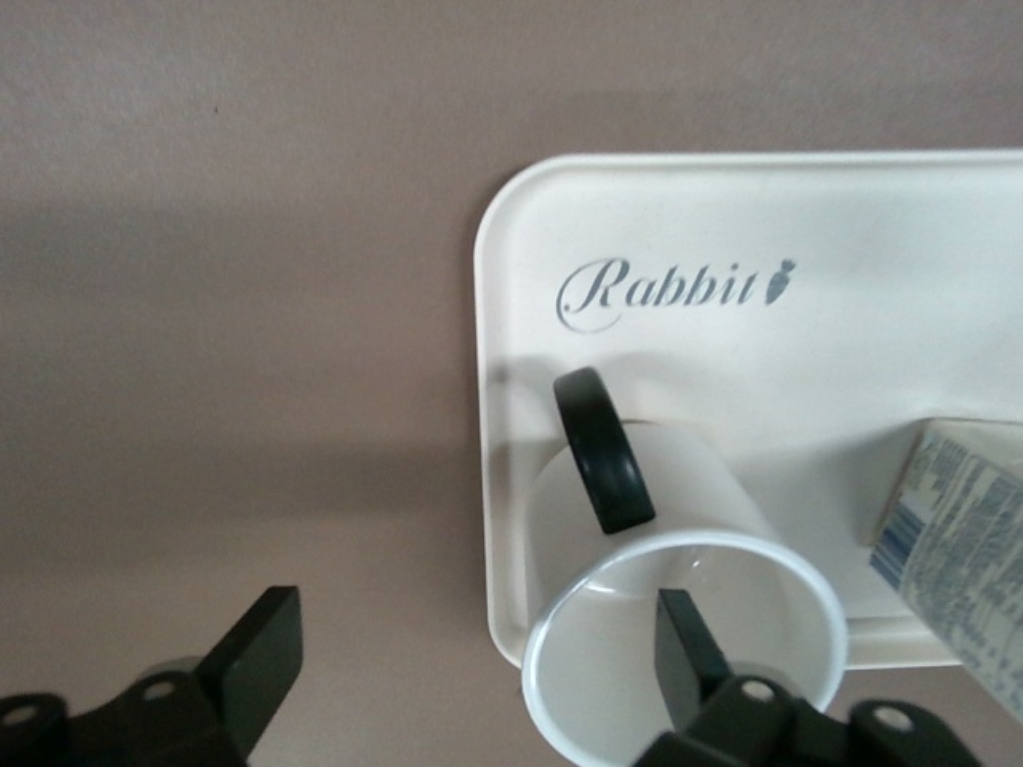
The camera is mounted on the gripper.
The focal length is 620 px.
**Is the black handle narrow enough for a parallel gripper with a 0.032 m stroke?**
yes

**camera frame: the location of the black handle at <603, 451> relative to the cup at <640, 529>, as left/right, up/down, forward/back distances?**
0.01 m left / 0.02 m up / 0.00 m back

